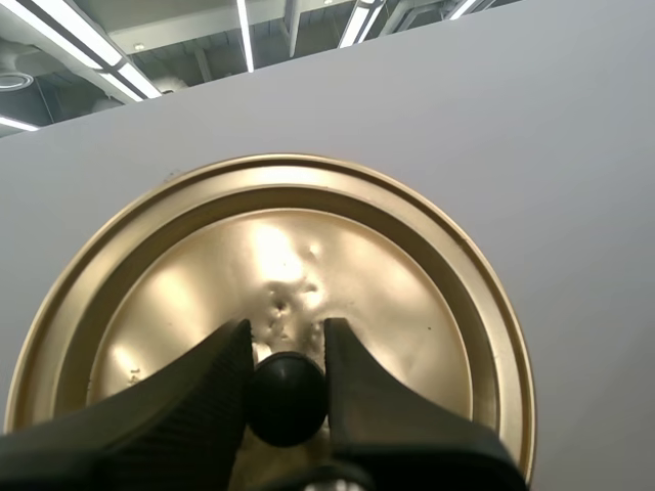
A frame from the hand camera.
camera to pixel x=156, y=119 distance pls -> 14.1 in.
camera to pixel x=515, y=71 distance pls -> 15.9 in.
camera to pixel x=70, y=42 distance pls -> 82.3 in.
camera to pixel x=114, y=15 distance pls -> 93.1 in.
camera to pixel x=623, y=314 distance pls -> 18.2 in.
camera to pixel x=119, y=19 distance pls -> 94.7 in.
